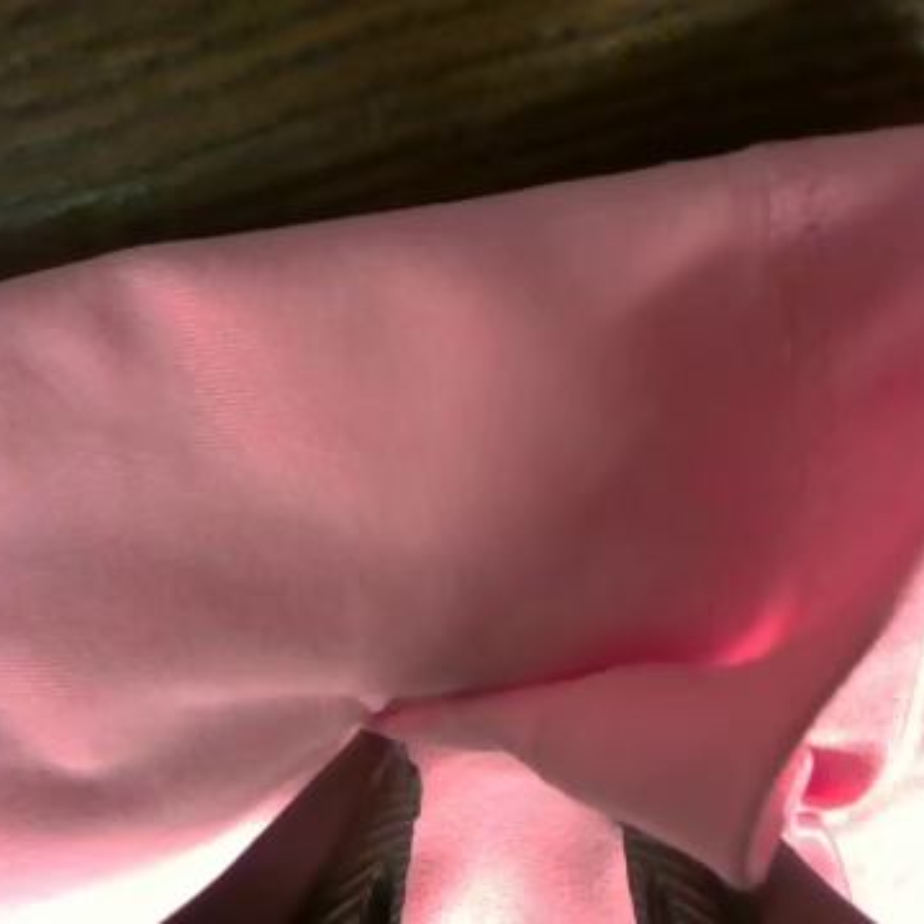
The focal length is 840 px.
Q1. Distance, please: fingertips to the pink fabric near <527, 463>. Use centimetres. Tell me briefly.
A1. The gap between the jaw tips and the pink fabric near <527, 463> is about 3.9 cm.

